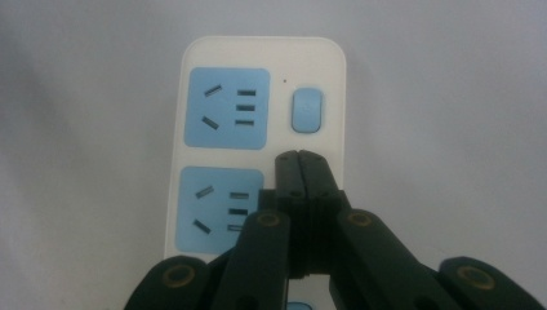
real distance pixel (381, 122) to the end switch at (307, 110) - 4.8 cm.
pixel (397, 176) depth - 13.5 cm.
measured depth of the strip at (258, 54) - 11.7 cm.
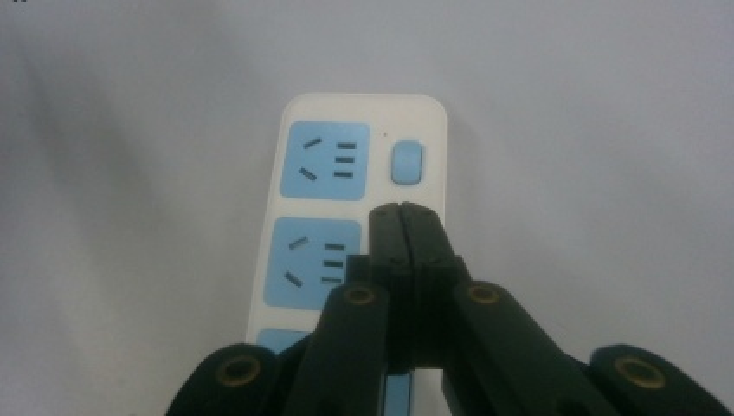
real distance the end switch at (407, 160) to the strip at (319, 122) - 4.1 cm.
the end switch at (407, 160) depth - 14.8 cm.
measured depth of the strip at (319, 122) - 15.8 cm.
